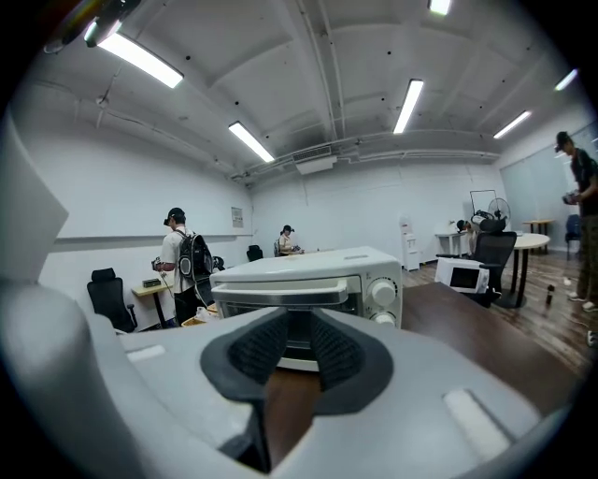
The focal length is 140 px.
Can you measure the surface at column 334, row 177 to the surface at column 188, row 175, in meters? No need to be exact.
3.43 meters
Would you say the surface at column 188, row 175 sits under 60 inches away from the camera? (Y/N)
N
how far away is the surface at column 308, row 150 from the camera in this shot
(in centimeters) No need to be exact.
283 centimeters
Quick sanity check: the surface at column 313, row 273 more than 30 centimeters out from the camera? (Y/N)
N
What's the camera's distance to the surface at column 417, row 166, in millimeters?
2833 millimeters
